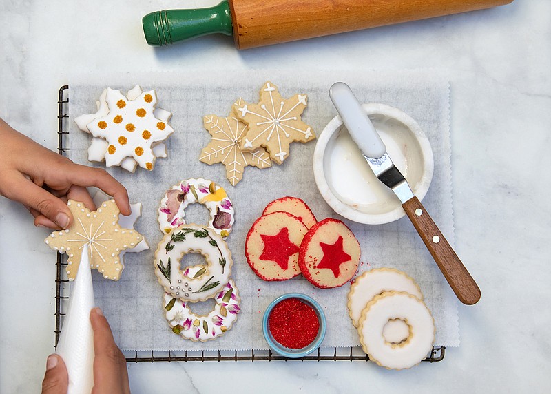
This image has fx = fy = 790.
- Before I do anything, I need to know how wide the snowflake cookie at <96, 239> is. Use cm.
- 7.8 centimetres
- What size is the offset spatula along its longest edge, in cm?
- Roughly 22.9 centimetres.
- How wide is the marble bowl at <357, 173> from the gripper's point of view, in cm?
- roughly 10.8 centimetres
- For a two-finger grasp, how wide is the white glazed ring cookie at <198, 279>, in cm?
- The white glazed ring cookie at <198, 279>: about 7.0 centimetres.
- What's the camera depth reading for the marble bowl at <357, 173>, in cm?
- About 72.8 centimetres.
